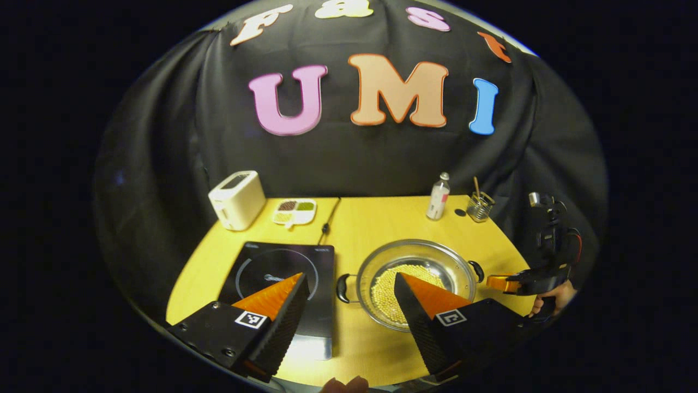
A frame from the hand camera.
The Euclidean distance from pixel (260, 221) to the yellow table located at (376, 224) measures 41.9 cm.
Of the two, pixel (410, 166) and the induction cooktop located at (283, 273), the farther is pixel (410, 166).
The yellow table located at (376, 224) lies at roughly 56.5 cm from the camera.
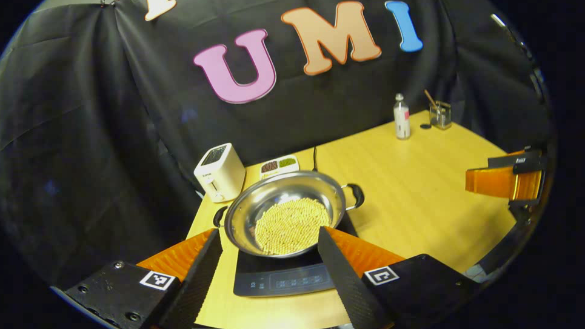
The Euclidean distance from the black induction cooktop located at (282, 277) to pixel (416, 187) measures 42.1 cm.
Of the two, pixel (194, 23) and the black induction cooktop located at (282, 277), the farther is pixel (194, 23).
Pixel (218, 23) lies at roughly 46.1 cm from the camera.
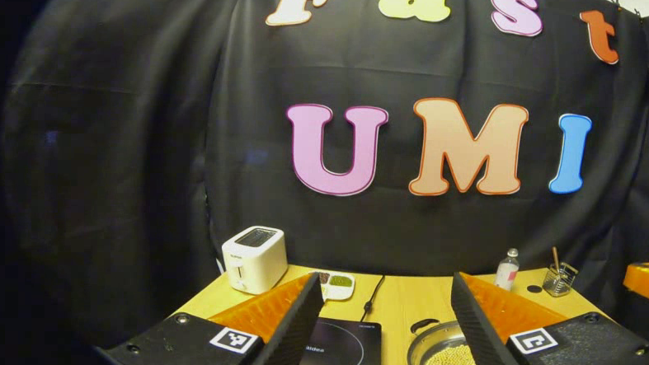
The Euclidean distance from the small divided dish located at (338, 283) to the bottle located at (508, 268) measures 47.9 cm.
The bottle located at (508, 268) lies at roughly 52.9 cm from the camera.
